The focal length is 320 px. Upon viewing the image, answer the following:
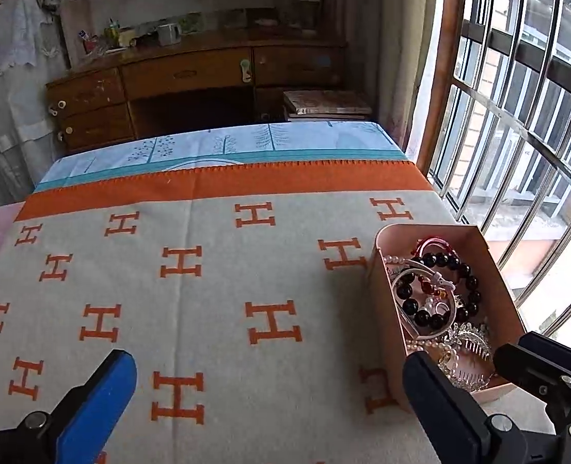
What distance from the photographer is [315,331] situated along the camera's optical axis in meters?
0.270

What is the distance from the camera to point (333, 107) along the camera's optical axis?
905 millimetres

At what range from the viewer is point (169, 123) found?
1.303 m

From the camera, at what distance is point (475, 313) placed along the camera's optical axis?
26.4cm

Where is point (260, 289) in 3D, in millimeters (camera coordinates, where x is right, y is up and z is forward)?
(-24, -56, 302)

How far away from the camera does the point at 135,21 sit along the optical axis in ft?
3.985

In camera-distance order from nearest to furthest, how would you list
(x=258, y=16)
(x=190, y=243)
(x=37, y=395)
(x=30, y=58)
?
1. (x=37, y=395)
2. (x=190, y=243)
3. (x=30, y=58)
4. (x=258, y=16)

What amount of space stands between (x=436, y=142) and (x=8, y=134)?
1654mm

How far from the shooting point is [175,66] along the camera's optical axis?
3.258 feet

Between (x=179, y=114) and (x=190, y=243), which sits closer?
(x=190, y=243)

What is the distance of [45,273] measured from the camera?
1.017 feet

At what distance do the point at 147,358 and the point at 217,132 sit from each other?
42.8 centimetres

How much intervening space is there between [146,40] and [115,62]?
14.02 inches

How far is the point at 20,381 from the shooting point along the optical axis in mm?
208

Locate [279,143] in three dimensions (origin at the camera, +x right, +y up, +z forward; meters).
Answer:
(-0.010, 0.148, 0.517)

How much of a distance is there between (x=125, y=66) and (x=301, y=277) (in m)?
1.100

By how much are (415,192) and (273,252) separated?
230 millimetres

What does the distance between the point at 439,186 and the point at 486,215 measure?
28.3 cm

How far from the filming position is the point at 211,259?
1.080 feet

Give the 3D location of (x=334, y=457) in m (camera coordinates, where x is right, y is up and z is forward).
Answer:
(0.040, -0.164, 0.189)

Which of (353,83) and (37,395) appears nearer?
(37,395)

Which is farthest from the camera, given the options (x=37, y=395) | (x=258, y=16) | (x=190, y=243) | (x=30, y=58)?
(x=258, y=16)

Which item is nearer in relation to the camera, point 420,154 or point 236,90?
point 420,154
